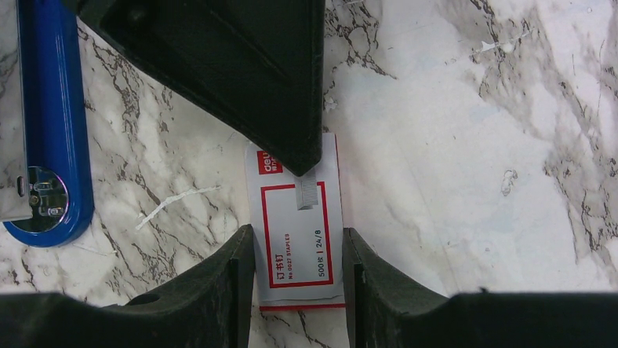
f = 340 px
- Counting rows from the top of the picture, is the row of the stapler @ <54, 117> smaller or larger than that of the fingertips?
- Smaller
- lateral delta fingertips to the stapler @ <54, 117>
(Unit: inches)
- Left by 4.2 inches
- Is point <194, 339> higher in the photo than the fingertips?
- No
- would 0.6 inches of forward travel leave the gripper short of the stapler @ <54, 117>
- Yes
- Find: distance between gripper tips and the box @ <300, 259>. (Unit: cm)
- 1.2 centimeters
